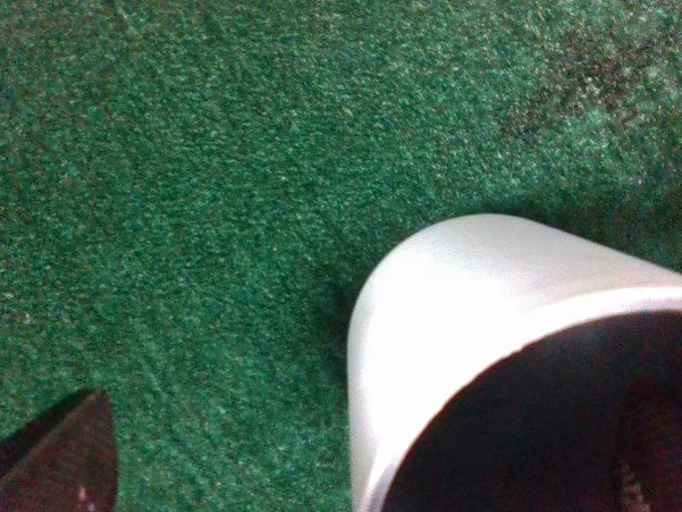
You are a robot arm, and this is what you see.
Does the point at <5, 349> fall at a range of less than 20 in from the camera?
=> yes
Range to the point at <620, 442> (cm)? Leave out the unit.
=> 12.7
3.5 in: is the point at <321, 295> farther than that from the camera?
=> yes
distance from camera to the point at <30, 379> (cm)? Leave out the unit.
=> 20.2
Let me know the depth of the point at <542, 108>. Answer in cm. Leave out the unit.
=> 18.3
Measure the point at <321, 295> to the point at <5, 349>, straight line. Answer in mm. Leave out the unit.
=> 94
